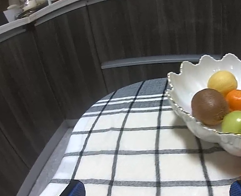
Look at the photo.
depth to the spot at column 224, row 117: 20.7 cm
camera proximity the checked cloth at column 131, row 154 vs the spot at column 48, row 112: The checked cloth at column 131, row 154
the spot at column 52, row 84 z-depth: 104.9 cm
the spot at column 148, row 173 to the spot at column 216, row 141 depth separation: 3.2 cm
